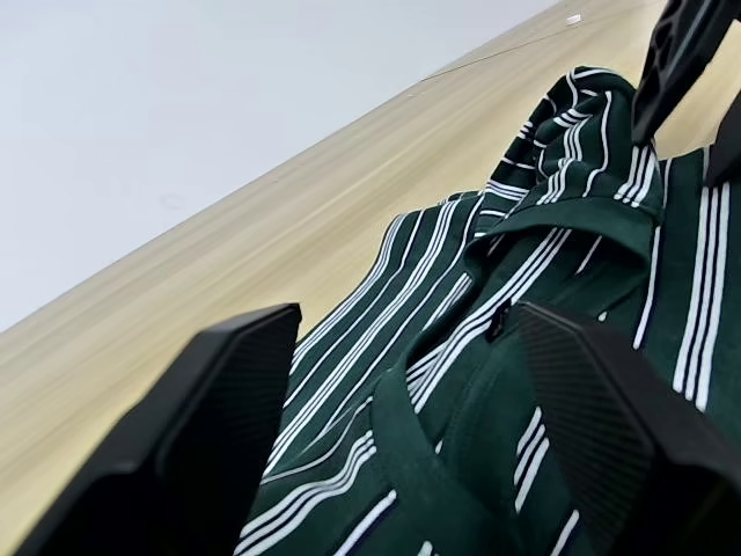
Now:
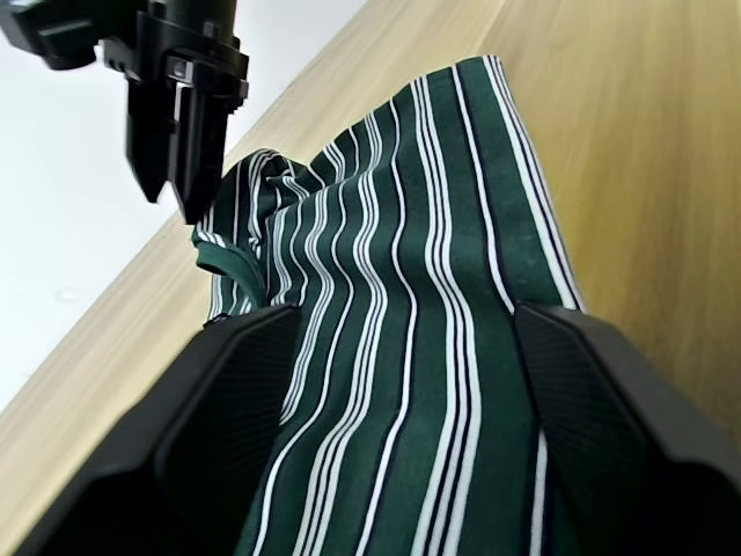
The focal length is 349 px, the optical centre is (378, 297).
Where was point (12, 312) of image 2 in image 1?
[152, 221]
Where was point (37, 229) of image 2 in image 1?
[199, 158]
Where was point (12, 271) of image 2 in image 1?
[166, 186]
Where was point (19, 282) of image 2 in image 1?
[168, 197]
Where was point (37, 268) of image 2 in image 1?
[187, 191]
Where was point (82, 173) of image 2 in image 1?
[252, 121]
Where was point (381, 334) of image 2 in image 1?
hidden
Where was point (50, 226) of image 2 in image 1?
[210, 159]
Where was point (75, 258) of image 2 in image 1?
[219, 194]
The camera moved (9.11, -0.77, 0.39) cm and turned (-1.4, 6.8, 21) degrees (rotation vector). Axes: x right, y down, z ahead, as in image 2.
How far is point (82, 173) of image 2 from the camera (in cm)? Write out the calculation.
Match in image 1: (252, 121)
Lens distortion: small
With the camera's turn undone = (252, 121) rotated by (1.4, -6.8, -21) degrees = (140, 168)
Disparity in x = 140 - 82 = 58 px
Pixels from centre = 140 - 378 = -238 px
Depth = (focal length × move right - pixels from centre × move ahead) / disparity = (349 × 9.11 - (-238) × 0.39) / 58 = (3179.39 - (-92.82)) / 58 = 3272.21 / 58 = 56.4 cm
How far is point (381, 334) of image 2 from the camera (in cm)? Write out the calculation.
Match in image 1: hidden, so can't triangulate
Depth ≈ 14.6 cm
